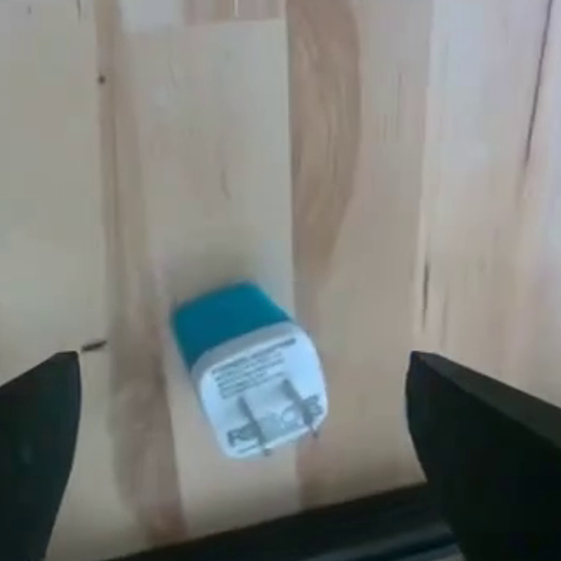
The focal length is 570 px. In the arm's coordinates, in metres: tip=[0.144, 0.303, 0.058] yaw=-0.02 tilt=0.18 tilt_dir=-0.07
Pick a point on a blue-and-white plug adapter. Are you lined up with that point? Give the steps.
Blue-and-white plug adapter: at (249, 351)
Where the gripper would land: (197, 271)
Error right in the image ≈ 0.007 m
Error up in the image ≈ -0.010 m
Image right, in the arm's axes = (cos(yaw), sin(yaw)) = (cos(-0.02), sin(-0.02)) = (1.000, -0.020)
Image up, in the arm's axes = (-sin(yaw), cos(yaw)) = (0.020, 1.000)
Move = error right · image right + error up · image up = 0.007 · (1.000, -0.020) + (-0.010) · (0.020, 1.000) = (0.007, -0.010) m
New position = tip + move = (0.144, 0.303) + (0.007, -0.010) = (0.151, 0.293) m
Distance to move = √(0.007² + (-0.010)²) = 0.012 m
Lined up (within 0.02 m)? 0.012 < 0.02, so yes
